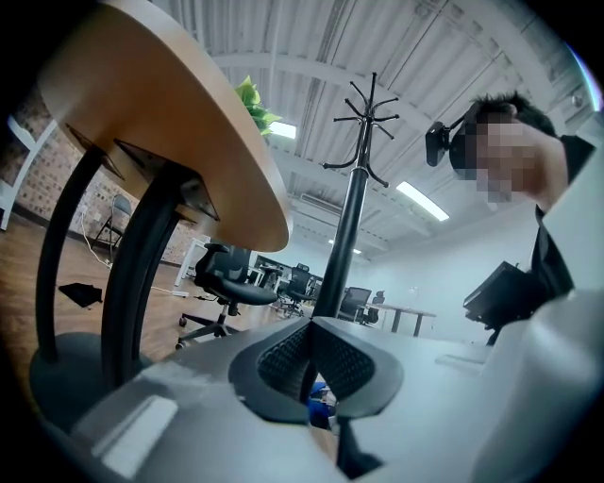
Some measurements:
**Question:** Could you work out the distance between pixel (280, 147) and the pole at (349, 237)?
**Answer:** About 3.0 meters.

**Question:** 0.13 meters: is the pole at (349, 237) farther than that from the camera? (Y/N)
**Answer:** Y.

**Question:** In this image, which is closer: pixel (436, 225) or pixel (347, 308)?
**Answer:** Pixel (347, 308).

**Question:** Hey, which is nearer the camera, pixel (267, 119) or pixel (375, 270)?
**Answer:** Pixel (267, 119).

**Question:** Say the depth of pixel (193, 316).
**Answer:** About 0.9 meters.

